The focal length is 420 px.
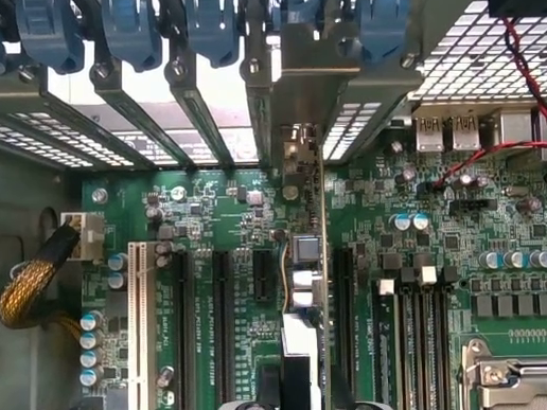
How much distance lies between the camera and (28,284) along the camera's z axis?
0.148m

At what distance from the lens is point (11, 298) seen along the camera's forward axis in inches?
5.81

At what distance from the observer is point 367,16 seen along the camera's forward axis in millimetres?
99

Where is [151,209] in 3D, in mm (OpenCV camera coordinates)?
(-63, 2, 214)

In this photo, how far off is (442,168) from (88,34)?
178 mm

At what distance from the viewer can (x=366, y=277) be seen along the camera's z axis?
21.5cm

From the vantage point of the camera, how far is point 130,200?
22.0cm

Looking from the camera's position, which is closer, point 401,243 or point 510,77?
point 510,77

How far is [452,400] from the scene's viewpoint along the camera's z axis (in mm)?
206

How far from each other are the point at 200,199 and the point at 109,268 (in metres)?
0.059

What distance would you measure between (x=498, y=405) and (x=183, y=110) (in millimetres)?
205

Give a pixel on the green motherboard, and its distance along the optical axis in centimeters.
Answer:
(460, 208), 21.2 centimeters

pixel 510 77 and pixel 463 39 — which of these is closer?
pixel 463 39

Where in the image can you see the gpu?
(297, 280)

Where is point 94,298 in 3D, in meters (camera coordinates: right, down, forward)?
(-0.093, 0.049, 0.213)

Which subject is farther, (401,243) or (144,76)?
(401,243)

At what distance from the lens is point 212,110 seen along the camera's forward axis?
13.6 cm

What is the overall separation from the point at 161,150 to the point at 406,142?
0.399 feet

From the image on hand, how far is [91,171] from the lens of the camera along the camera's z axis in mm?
219
